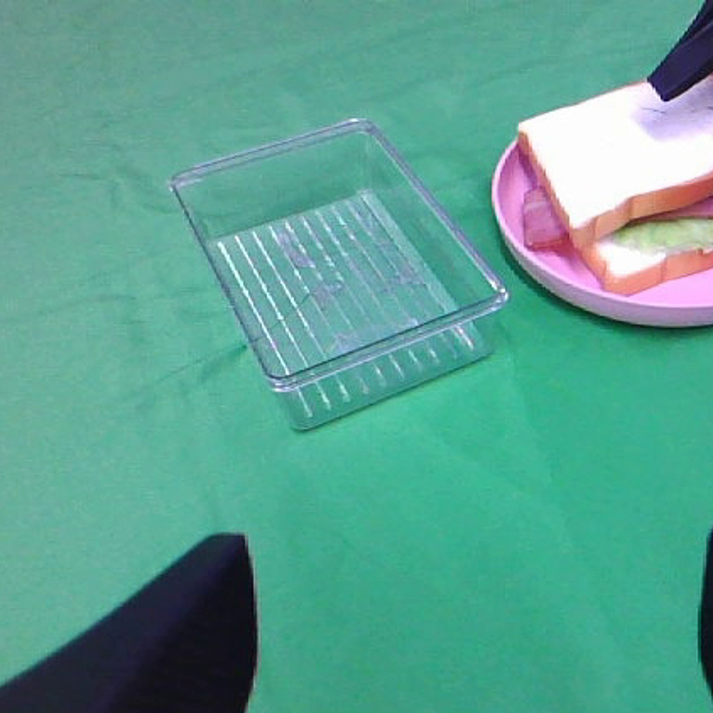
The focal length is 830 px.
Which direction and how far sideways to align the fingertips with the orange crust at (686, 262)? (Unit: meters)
right 0.133 metres
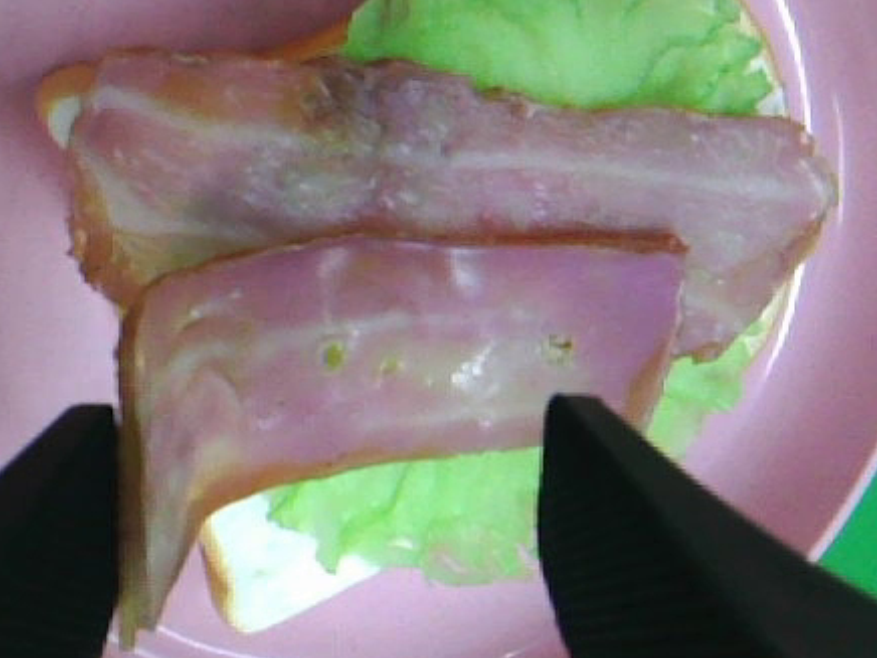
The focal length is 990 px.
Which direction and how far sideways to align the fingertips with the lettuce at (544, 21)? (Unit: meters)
right 0.036 metres
